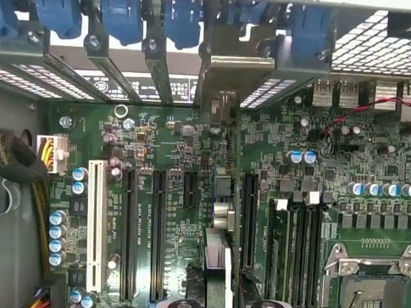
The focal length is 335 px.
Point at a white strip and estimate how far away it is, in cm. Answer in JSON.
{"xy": [93, 224], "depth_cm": 21.5}
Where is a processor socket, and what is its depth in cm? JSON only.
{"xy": [370, 287], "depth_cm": 24.1}
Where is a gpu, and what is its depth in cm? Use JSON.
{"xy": [218, 261], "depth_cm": 13.8}
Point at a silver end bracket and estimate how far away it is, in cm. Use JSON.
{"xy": [222, 70], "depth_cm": 12.4}
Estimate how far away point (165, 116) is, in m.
0.227
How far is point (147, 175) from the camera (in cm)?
22.8
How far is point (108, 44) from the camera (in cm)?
11.7
